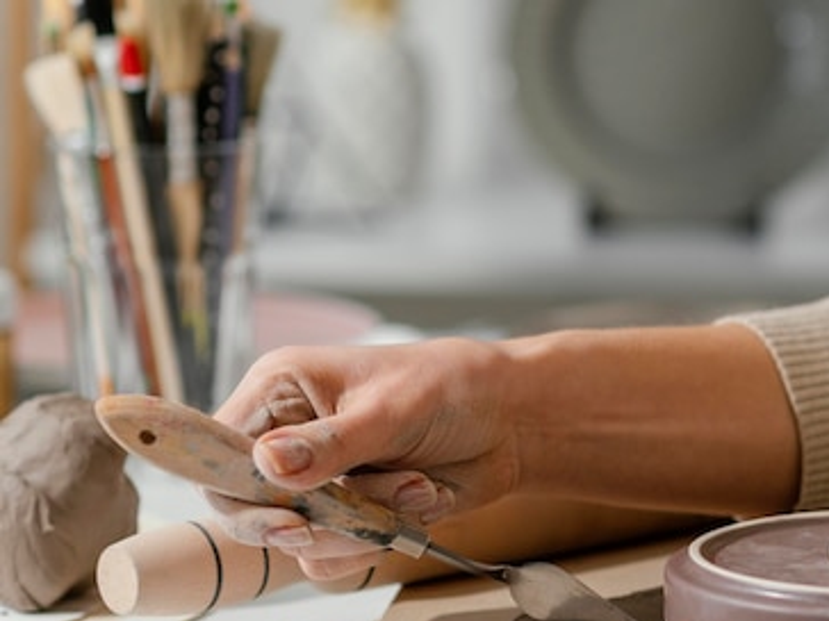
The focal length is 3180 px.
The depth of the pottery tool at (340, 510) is 1.15 m.
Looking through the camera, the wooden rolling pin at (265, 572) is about 1.23 m away.
